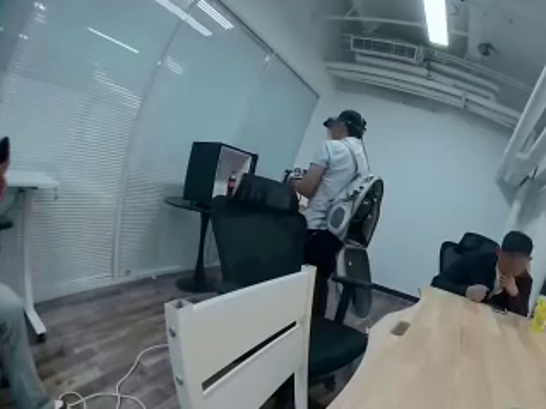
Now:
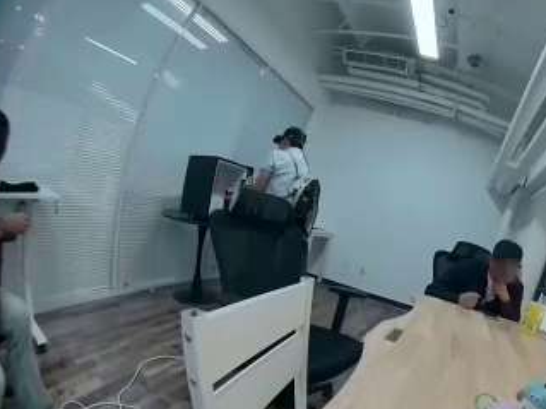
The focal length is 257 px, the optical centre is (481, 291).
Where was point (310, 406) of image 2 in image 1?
[311, 400]
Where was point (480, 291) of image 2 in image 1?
[487, 284]
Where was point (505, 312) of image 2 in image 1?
[513, 306]
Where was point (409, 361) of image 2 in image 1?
[416, 357]
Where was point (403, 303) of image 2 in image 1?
[408, 295]
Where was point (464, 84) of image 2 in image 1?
[474, 73]
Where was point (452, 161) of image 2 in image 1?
[460, 152]
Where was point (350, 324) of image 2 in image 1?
[354, 315]
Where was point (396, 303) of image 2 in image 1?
[401, 295]
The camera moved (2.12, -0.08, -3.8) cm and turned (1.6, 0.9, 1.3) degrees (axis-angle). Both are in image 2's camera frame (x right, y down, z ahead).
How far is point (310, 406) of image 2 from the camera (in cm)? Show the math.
Same point in image 1: (311, 400)
Lens distortion: too large to triangulate
Depth by eye ≈ 113.9 cm
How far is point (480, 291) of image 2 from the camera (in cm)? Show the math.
Same point in image 1: (487, 284)
Lens distortion: small
With the camera's turn undone = (487, 284) rotated by (-1.6, -0.9, -1.3) degrees = (483, 291)
Shift in x = 483 - 480 = 3 px, too small to triangulate
Depth by eye ≈ 153.9 cm
